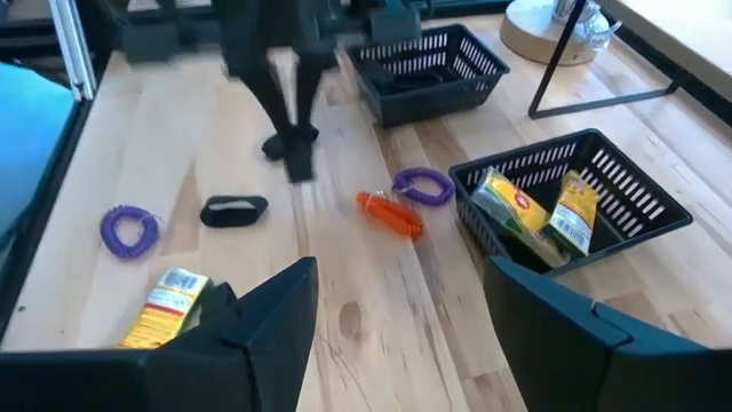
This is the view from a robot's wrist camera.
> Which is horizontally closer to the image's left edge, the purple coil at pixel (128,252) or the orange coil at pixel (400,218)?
The purple coil.
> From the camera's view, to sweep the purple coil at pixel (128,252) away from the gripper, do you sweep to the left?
Yes.
